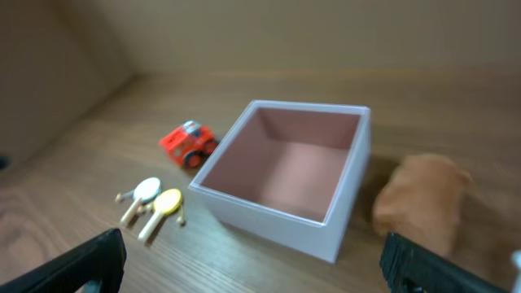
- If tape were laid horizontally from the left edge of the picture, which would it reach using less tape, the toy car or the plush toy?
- the toy car
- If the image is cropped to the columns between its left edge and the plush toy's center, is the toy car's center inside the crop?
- yes
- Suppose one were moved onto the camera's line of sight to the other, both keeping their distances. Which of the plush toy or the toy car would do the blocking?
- the plush toy
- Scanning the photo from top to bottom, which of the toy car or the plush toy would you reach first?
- the toy car
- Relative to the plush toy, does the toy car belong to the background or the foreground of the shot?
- the background
